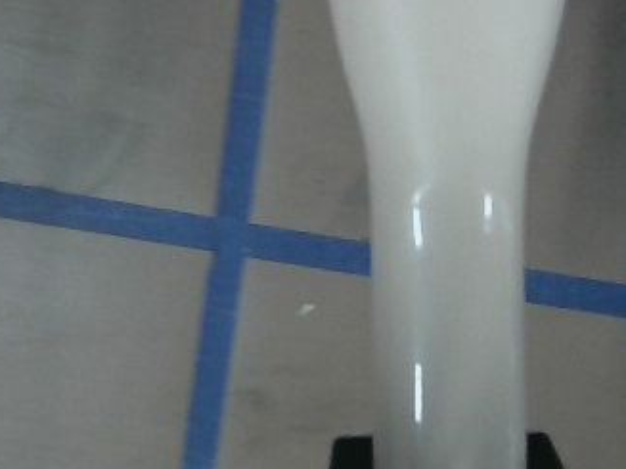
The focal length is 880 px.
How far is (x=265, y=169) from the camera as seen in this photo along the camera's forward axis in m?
0.242

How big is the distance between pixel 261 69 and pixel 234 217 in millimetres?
42

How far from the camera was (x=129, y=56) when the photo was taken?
234 millimetres

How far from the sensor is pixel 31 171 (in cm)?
24.5

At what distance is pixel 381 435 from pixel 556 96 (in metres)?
0.132

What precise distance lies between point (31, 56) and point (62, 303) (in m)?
0.069

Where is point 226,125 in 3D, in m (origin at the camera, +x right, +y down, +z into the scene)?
(-0.023, -0.029, 0.238)

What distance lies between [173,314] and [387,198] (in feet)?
0.467

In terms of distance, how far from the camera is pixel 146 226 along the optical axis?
248 mm

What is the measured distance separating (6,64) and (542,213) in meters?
0.149

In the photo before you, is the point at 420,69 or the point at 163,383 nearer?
the point at 420,69

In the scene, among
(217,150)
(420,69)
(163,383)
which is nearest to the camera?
(420,69)

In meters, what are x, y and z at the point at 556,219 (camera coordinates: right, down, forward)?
(0.067, -0.004, 0.241)

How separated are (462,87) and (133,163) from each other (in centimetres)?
14.2

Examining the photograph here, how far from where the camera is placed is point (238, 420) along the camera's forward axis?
10.44 inches

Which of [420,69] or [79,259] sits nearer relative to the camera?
[420,69]

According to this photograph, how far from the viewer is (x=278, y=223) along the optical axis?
24.6cm

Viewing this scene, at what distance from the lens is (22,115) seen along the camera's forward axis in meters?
0.240

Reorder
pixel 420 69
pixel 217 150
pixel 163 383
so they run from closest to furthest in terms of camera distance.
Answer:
pixel 420 69
pixel 217 150
pixel 163 383

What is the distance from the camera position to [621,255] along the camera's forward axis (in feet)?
0.799

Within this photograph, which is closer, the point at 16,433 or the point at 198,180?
the point at 198,180

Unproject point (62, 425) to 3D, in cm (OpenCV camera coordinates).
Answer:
(-7.2, 5.5, 26.8)

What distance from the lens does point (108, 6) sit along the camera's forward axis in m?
0.230
